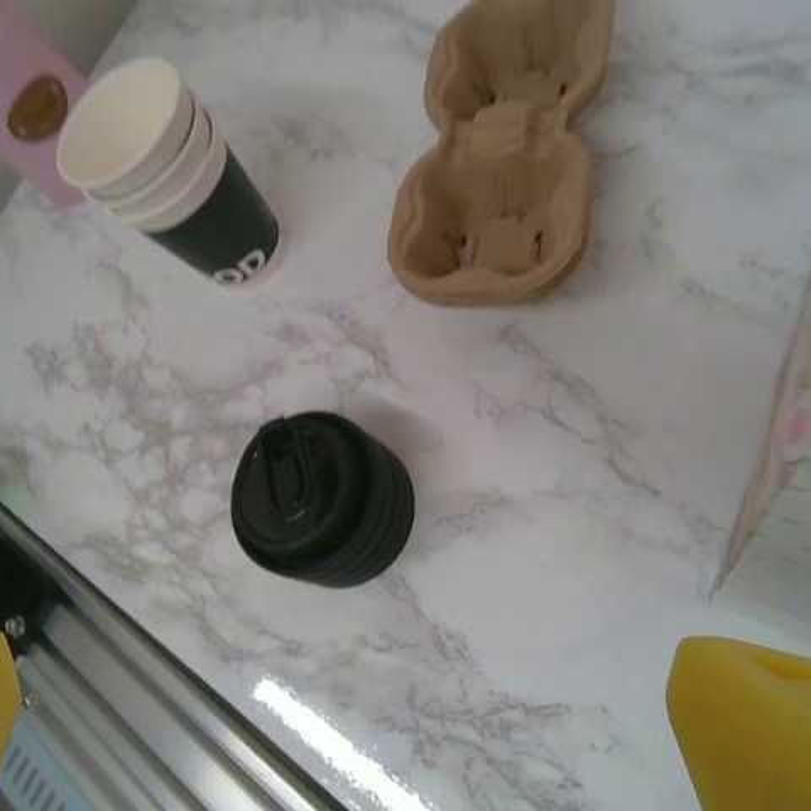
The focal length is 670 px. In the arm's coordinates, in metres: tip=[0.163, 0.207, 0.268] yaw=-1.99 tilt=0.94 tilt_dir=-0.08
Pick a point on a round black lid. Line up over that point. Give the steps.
Round black lid: at (301, 482)
Spot straight below the gripper: (576, 701)
Error right in the image ≈ -0.111 m
Error up in the image ≈ 0.102 m
Image right, in the arm's axes = (cos(yaw), sin(yaw)) = (cos(-1.99), sin(-1.99)) = (-0.407, -0.913)
Image up, in the arm's axes = (-sin(yaw), cos(yaw)) = (0.913, -0.407)
Move = error right × image right + error up × image up = -0.111 × (-0.407, -0.913) + 0.102 × (0.913, -0.407) = (0.138, 0.060) m
Goal = tip + move = (0.163, 0.207) + (0.138, 0.060) = (0.301, 0.267) m
Distance to move = √(0.138² + 0.060²) = 0.150 m
Lined up before the move (within 0.02 m)? 0.150 ≥ 0.02, so no
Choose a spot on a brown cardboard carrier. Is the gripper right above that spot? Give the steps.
Brown cardboard carrier: at (490, 223)
Spot straight below the gripper: (576, 701)
Error right in the image ≈ -0.010 m
Error up in the image ≈ 0.263 m
Image right, in the arm's axes = (cos(yaw), sin(yaw)) = (cos(-1.99), sin(-1.99)) = (-0.407, -0.913)
Image up, in the arm's axes = (-sin(yaw), cos(yaw)) = (0.913, -0.407)
Move = error right × image right + error up × image up = -0.010 × (-0.407, -0.913) + 0.263 × (0.913, -0.407) = (0.244, -0.098) m
Goal = tip + move = (0.163, 0.207) + (0.244, -0.098) = (0.407, 0.109) m
Distance to move = √(0.244² + (-0.098)²) = 0.263 m
Lined up (within 0.02 m)? 0.263 ≥ 0.02, so no
